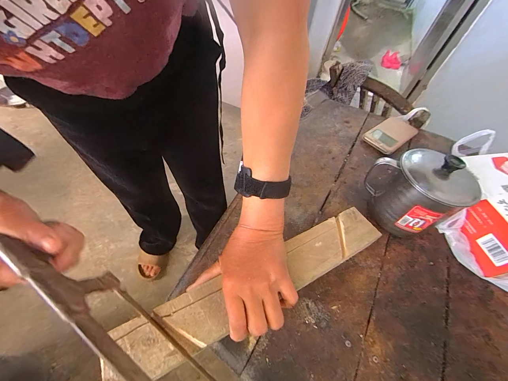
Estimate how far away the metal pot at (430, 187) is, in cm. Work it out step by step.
Opposite edges: (369, 212), (464, 163)
Real size ≈ 17.2 cm
Size in the image = √((464 − 369)² + (212 − 163)²) = 107 px
Focal length ≈ 220 px
Distance from the camera = focal length × real size / size in the image = 220 × 17.2 / 107 = 35.4 cm
